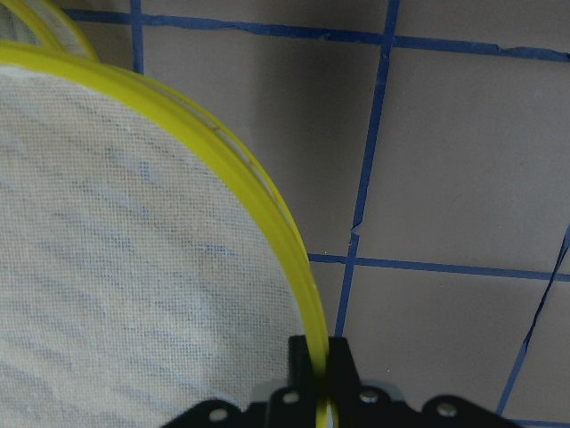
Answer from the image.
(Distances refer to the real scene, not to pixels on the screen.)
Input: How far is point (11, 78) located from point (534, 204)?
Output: 475 mm
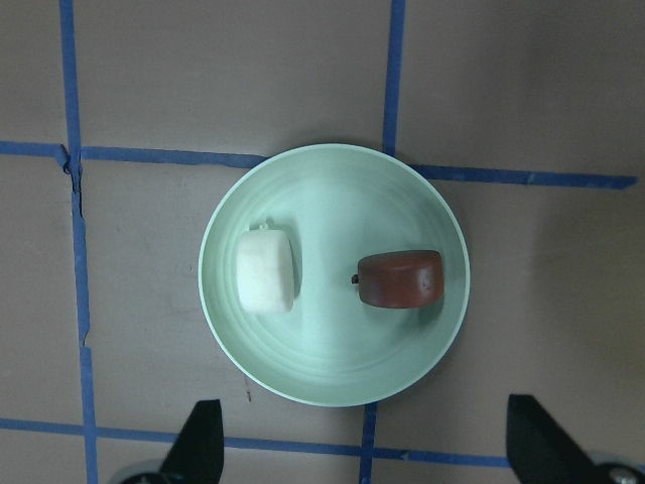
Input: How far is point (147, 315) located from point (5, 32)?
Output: 234 mm
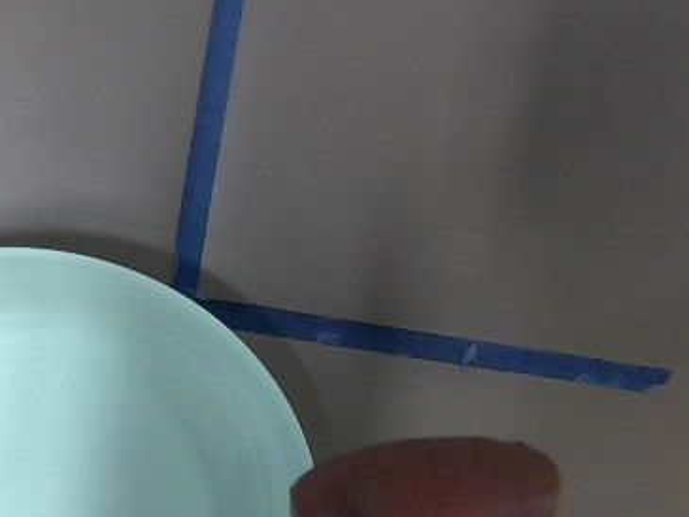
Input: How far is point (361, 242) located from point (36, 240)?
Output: 112 mm
